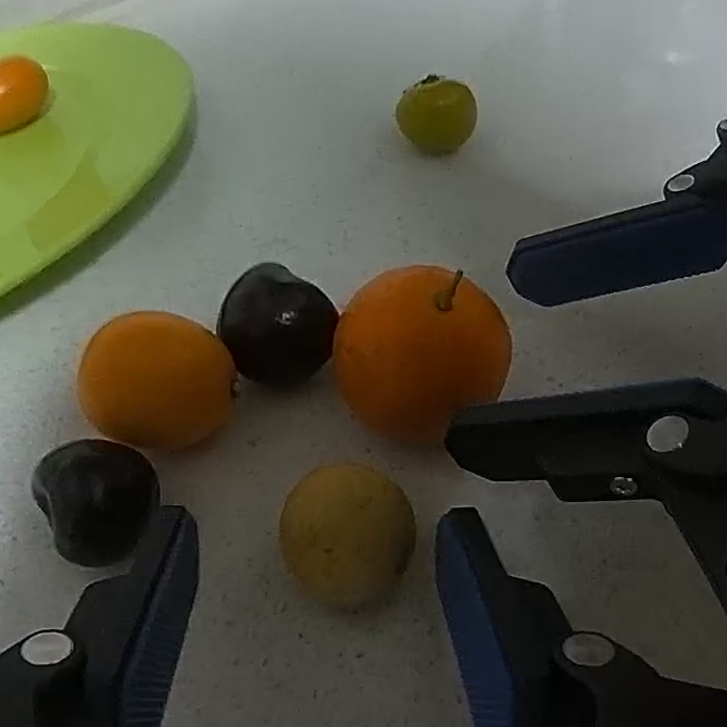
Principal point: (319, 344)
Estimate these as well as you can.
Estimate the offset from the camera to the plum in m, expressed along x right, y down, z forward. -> (-0.045, 0.030, 0.127)
